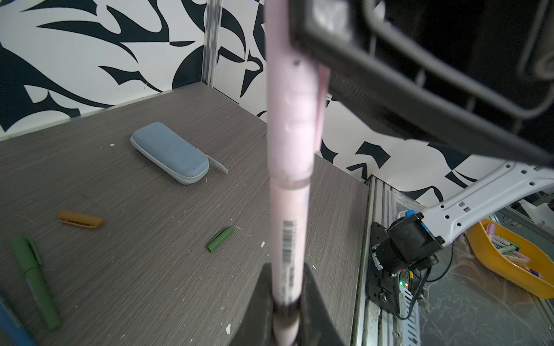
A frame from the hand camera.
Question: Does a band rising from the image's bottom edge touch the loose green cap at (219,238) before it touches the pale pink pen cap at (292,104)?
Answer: yes

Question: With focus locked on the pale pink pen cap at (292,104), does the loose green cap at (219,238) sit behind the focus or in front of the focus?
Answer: behind the focus

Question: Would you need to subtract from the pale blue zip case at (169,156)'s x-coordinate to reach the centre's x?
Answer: no

